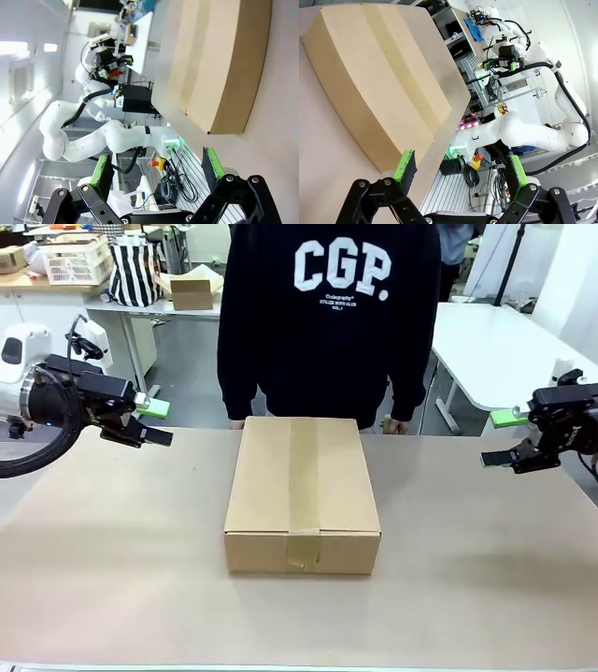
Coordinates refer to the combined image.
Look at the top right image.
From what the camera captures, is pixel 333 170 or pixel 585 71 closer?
pixel 333 170

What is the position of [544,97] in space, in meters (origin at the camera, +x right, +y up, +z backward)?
(2.001, 0.352, -3.141)

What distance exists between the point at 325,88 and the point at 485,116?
203.4cm

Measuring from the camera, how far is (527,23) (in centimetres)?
254.6

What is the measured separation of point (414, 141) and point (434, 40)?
65.0 centimetres

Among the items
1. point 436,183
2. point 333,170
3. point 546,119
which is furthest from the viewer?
point 546,119

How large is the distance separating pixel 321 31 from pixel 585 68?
3.943 meters

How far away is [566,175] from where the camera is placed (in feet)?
7.685

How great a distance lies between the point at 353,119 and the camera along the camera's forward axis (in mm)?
283

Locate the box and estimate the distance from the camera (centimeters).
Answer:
(387, 88), 29.9 centimeters

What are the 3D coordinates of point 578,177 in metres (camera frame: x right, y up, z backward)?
(2.246, -1.081, -2.164)

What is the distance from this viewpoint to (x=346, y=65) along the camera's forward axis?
0.755 ft

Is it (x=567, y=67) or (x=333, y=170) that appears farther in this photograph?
(x=567, y=67)

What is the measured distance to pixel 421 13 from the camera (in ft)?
2.523

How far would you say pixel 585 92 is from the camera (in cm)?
283.4

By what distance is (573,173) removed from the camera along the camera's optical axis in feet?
7.473

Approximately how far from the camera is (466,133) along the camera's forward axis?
0.856 metres

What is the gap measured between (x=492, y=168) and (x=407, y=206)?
3.593 ft
